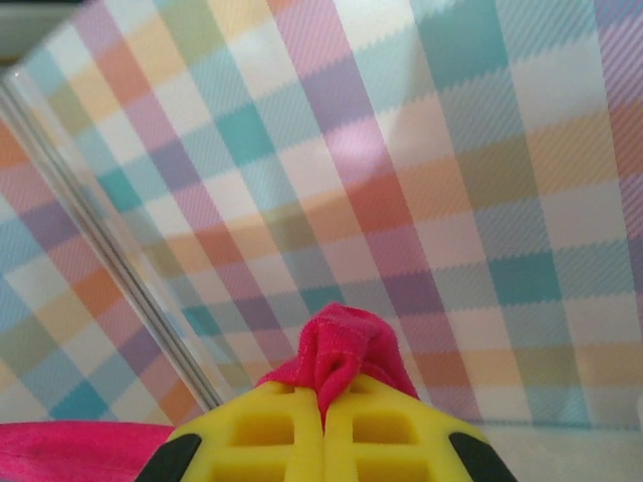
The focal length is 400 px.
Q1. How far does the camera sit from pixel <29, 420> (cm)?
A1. 72.7

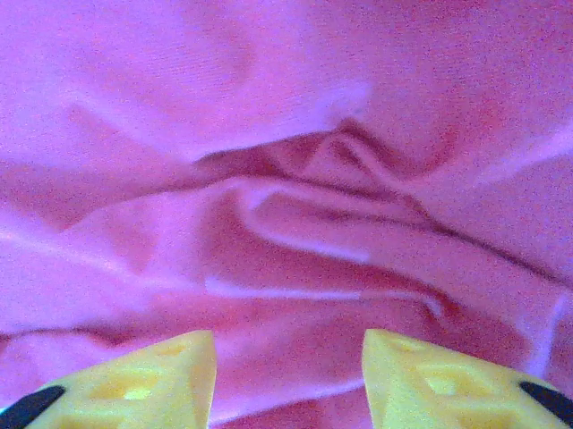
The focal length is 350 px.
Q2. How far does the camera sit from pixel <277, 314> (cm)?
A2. 11.3

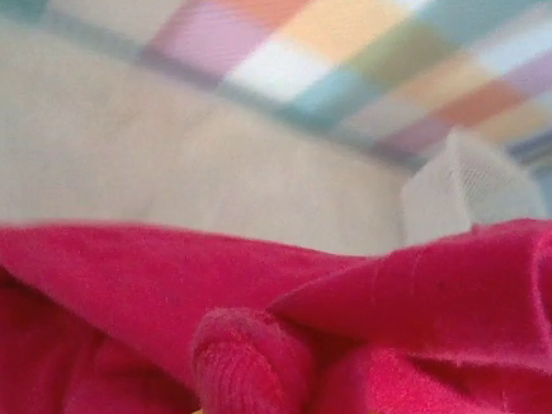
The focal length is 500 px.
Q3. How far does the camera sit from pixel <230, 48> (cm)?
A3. 47.2

